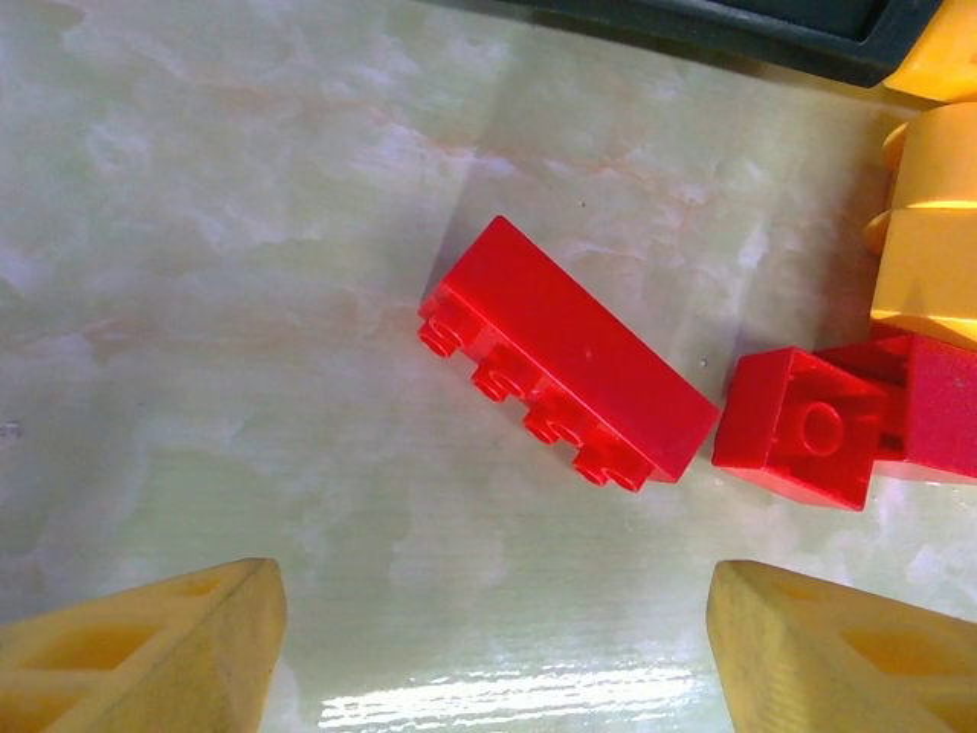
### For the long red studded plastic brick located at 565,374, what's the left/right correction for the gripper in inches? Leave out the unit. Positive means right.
0.5

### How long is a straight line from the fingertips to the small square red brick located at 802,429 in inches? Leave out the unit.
3.6

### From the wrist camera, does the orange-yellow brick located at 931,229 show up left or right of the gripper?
right

